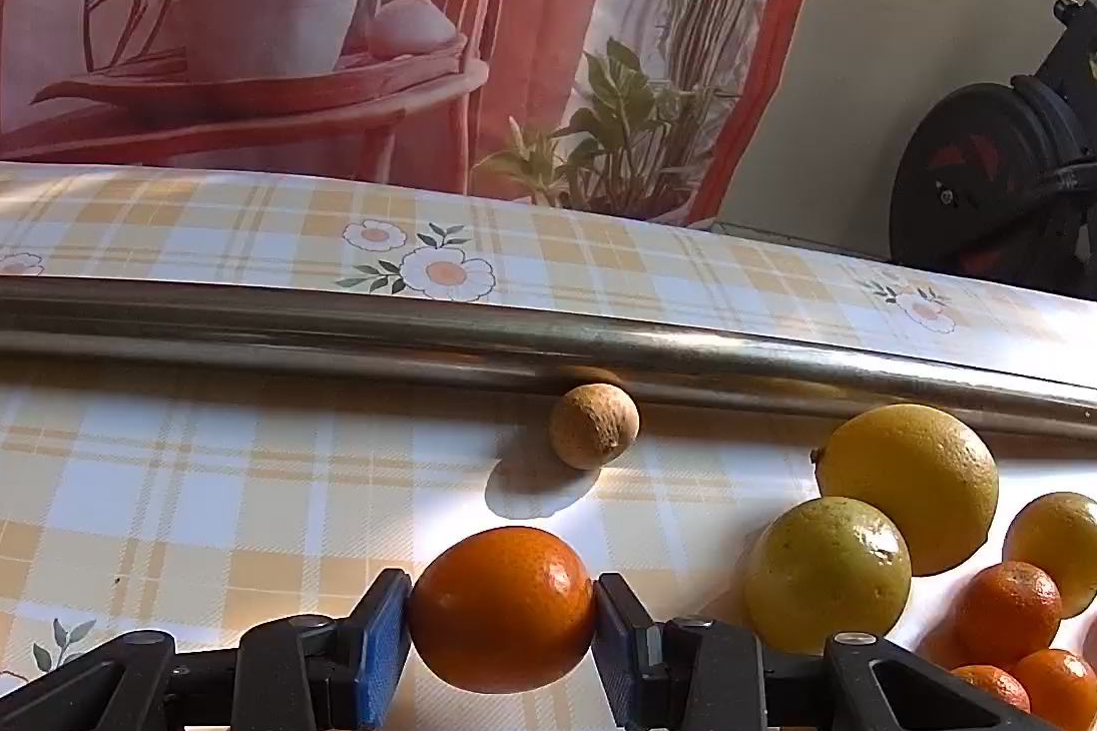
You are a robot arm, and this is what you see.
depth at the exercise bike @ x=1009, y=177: 96.6 cm
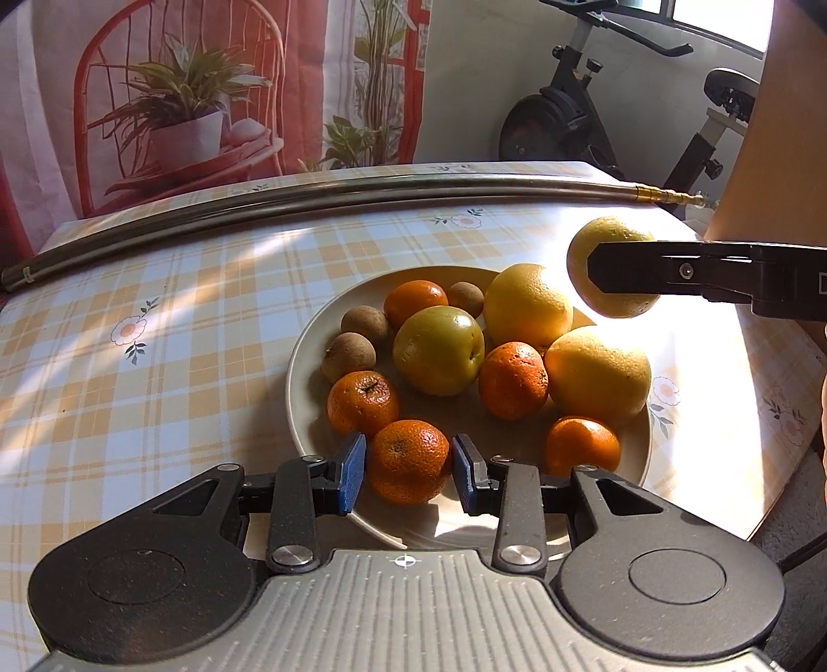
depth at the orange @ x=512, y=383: 17.8 cm
